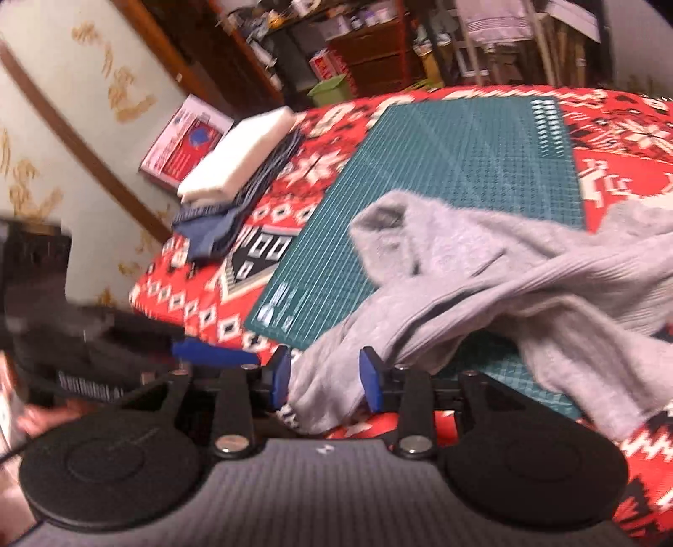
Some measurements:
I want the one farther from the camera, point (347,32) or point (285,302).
Point (347,32)
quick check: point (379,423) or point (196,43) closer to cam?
Point (379,423)
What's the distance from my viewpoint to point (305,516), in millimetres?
38 millimeters
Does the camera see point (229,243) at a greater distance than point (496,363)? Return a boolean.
True
